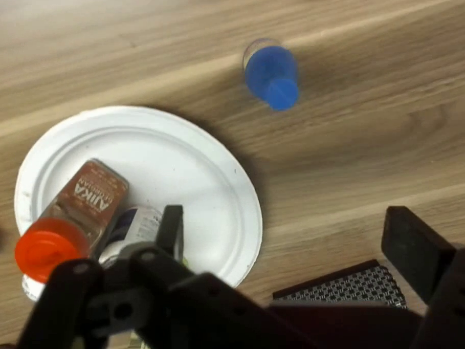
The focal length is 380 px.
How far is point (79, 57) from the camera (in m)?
0.294
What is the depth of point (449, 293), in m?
0.090
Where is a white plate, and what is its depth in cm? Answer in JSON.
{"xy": [179, 168], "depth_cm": 32.7}
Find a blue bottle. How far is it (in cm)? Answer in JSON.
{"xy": [270, 63], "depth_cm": 21.6}
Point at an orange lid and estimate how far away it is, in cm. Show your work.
Position in the image: (51, 244)
Edge pixels: (17, 265), (78, 228)
Span in the image = sqrt((78 - 17)^2 + (265 - 228)^2) = 71 px
Physical span ≈ 4.5 cm
Depth = focal length * physical span / span in the image = 380 * 4.5 / 71 = 24.1 cm
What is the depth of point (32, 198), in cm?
32.5
